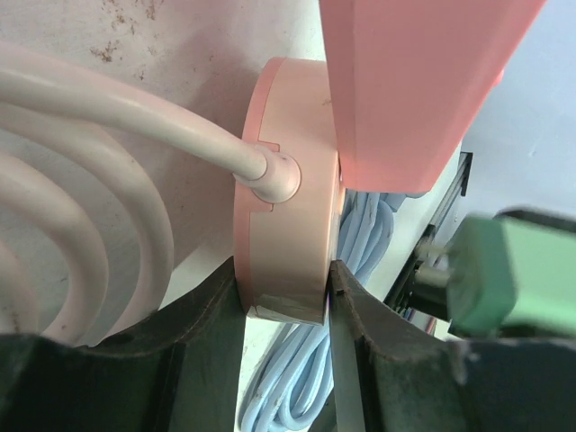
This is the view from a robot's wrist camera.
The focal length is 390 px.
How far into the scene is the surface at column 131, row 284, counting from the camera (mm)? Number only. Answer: 137
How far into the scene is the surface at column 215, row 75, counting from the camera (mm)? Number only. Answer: 143
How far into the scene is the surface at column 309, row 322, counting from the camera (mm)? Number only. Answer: 135
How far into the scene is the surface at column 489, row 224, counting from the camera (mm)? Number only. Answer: 143
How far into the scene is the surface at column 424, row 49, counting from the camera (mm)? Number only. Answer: 64
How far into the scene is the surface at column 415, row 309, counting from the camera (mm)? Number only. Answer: 499
